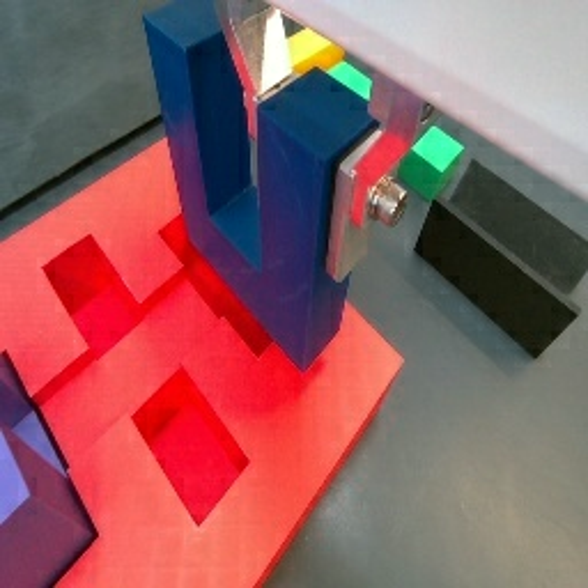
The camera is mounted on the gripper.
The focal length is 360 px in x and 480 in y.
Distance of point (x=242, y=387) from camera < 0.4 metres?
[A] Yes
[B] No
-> A
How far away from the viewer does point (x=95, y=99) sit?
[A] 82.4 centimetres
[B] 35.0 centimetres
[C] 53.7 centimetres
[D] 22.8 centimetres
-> B
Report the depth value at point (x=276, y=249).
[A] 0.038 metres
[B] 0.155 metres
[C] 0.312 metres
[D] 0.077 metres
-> B
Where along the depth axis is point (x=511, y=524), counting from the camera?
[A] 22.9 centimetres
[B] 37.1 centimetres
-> A
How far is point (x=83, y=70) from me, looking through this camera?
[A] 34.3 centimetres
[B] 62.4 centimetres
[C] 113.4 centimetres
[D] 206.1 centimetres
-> A
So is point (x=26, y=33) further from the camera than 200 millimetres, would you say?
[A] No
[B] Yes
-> B
